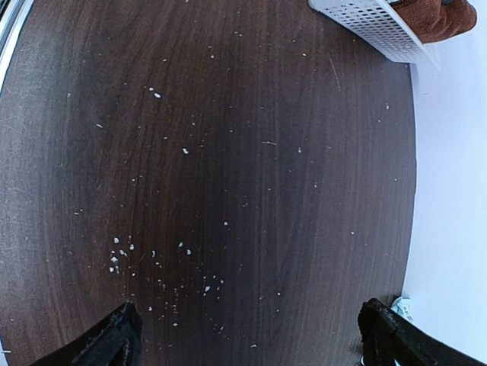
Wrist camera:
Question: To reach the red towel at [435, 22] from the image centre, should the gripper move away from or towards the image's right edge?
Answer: Towards

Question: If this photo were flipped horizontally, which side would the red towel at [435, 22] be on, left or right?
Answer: Left

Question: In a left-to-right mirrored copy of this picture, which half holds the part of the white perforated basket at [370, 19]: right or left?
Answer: Left

